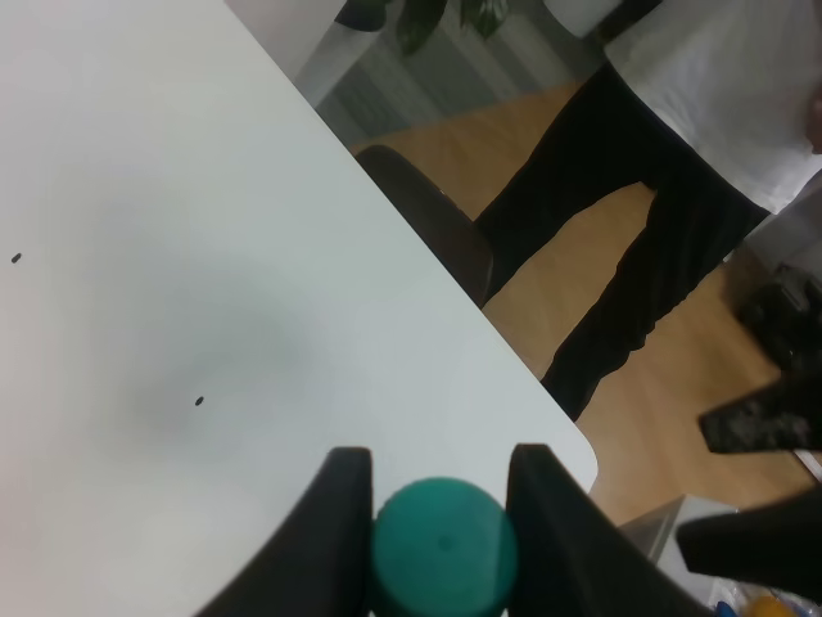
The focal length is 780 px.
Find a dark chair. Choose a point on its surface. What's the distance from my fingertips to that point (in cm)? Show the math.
Where the fingertips would meet: at (439, 503), depth ≈ 12.4 cm
Dark chair: at (432, 225), depth ≈ 119.7 cm
Ahead = object depth − fingertip depth = 119.7 − 12.4 = 107.3 cm
Right of the fingertips ≈ 1.8 cm
Down from the fingertips ≈ -16.5 cm
Total distance = √(ahead² + right² + down²) = √(107.3² + 1.8² + (-16.5)²) = 108.6 cm
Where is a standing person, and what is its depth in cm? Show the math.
Pixel: (668, 192)
Edge pixels: (578, 91), (734, 247)
Span in pixels = √((734 − 578)² + (247 − 91)²) = 221 px
Actual span ≈ 34.3 cm
Depth = focal length × actual span ÷ span in pixels = 780 × 34.3 ÷ 221 = 121.1 cm
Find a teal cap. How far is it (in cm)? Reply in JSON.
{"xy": [445, 545], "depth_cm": 10.2}
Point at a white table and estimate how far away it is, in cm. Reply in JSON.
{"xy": [156, 256], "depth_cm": 49.0}
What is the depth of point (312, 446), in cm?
48.6
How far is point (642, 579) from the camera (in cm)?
8.4
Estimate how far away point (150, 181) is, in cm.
52.4
